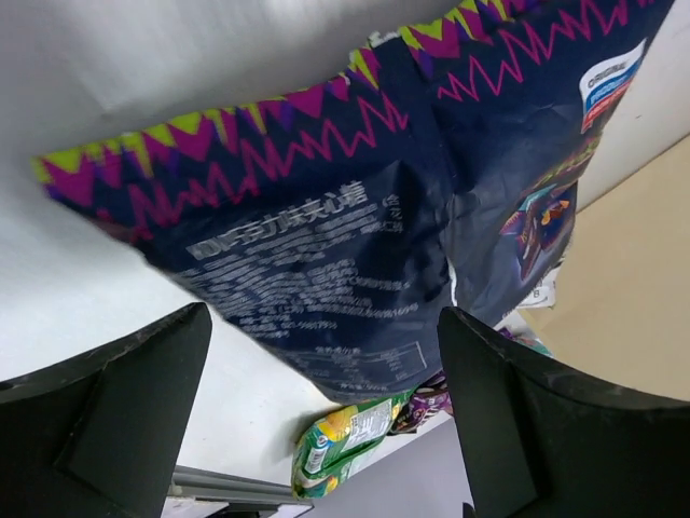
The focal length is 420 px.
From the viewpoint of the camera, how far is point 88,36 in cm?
9.8

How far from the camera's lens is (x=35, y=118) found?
4.17 inches

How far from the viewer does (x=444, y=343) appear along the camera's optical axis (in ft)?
0.454

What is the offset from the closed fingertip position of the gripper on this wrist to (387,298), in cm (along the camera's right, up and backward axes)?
(2.3, 0.5, 0.3)

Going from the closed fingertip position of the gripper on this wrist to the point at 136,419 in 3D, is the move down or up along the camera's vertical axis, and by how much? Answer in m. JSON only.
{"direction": "down", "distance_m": 0.019}

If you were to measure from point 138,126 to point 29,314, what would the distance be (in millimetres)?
87

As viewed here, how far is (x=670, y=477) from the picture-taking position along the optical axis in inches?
1.90

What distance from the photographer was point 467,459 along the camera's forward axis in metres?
0.113

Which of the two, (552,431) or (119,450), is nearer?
(552,431)

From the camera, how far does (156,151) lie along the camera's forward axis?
0.380 feet

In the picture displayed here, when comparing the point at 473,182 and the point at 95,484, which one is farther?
the point at 473,182

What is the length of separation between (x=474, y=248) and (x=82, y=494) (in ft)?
0.405

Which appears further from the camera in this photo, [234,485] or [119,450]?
[234,485]

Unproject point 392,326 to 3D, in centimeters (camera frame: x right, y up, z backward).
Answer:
(2.1, -2.4, -15.8)

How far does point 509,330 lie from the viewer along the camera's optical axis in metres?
0.500

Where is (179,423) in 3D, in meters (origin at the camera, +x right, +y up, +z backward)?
(-0.046, -0.046, -0.122)

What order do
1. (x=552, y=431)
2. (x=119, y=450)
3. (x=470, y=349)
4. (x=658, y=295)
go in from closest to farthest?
(x=552, y=431), (x=119, y=450), (x=470, y=349), (x=658, y=295)

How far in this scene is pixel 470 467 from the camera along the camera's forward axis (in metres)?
0.111

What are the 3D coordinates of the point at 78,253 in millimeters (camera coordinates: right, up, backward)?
(-88, 3, -143)

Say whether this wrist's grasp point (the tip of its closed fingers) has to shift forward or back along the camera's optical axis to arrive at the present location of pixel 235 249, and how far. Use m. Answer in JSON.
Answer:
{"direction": "back", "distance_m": 0.022}

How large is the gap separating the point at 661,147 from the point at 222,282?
0.321m

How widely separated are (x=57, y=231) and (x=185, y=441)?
228 millimetres

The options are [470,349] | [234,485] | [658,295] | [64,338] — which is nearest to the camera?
[470,349]

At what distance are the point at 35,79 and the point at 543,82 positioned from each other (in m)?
0.129

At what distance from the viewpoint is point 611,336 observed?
0.286 m

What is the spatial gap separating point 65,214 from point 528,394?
137 millimetres

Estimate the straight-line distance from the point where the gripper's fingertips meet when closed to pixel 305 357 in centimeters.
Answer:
4.8
